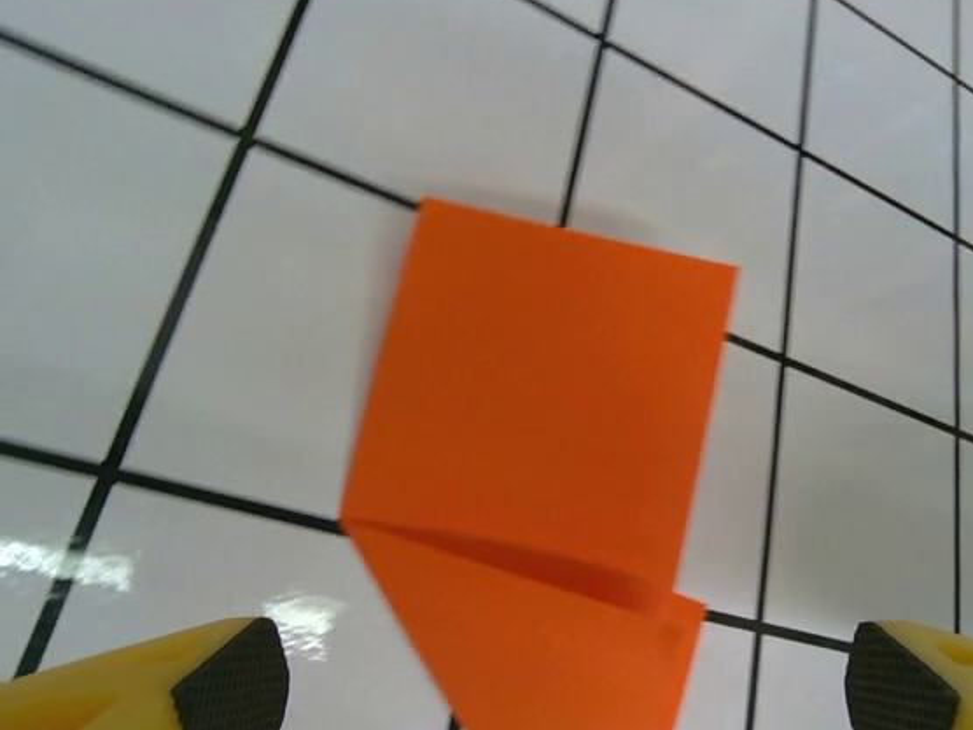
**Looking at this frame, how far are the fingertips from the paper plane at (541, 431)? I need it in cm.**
11 cm

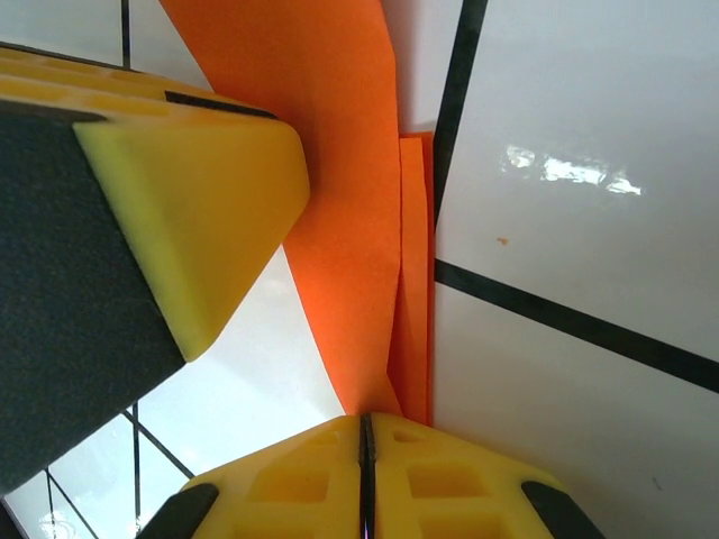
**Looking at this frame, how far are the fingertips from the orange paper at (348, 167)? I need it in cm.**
6 cm

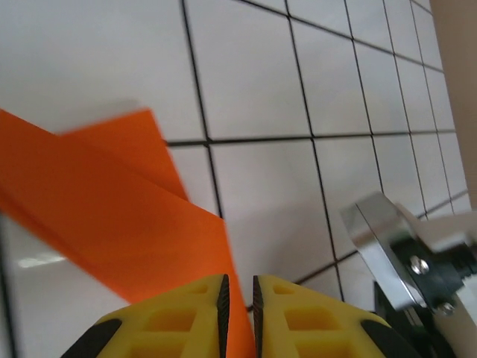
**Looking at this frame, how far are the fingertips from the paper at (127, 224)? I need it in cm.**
7 cm

